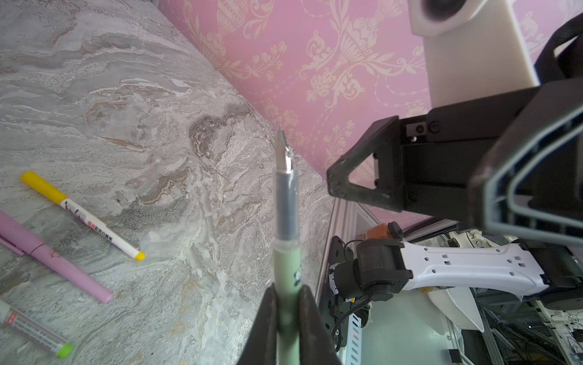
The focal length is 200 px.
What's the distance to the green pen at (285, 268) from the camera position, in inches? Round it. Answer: Along the camera's viewing axis, the green pen at (285, 268) is 3 in out.
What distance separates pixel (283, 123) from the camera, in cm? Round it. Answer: Relative to the camera, pixel (283, 123) sits at a depth of 63 cm.
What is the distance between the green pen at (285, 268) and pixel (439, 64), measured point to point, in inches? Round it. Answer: Going straight from the green pen at (285, 268) to pixel (439, 64) covers 6 in.
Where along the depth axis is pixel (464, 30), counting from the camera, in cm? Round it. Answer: The camera sees pixel (464, 30) at a depth of 11 cm.
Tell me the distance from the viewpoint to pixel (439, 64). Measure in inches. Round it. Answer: Along the camera's viewing axis, pixel (439, 64) is 5 in out.
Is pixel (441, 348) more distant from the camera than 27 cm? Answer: yes
